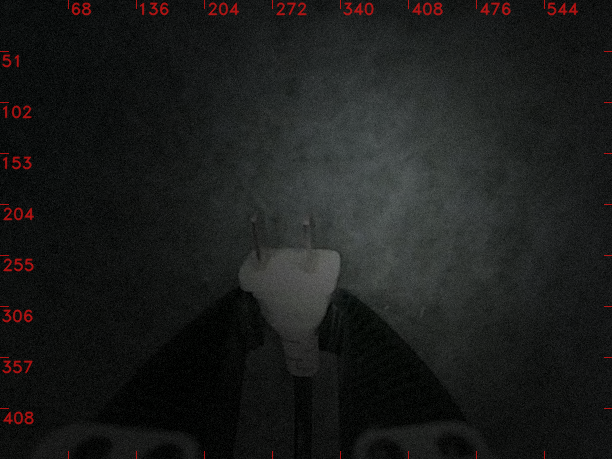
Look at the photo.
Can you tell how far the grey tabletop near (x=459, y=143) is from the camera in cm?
9.9 cm.
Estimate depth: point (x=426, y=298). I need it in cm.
11.8 cm.
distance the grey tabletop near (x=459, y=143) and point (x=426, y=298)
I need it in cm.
4.3 cm.
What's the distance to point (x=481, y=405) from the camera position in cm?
13.5 cm.
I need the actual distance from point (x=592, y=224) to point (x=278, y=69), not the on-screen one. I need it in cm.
8.5 cm.
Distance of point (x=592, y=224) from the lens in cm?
10.8 cm.
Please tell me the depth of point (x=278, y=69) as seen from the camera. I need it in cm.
9.2 cm.
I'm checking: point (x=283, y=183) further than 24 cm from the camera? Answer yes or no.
No.
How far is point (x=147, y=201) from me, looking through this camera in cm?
10.5 cm.
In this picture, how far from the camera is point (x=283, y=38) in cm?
9.0 cm.
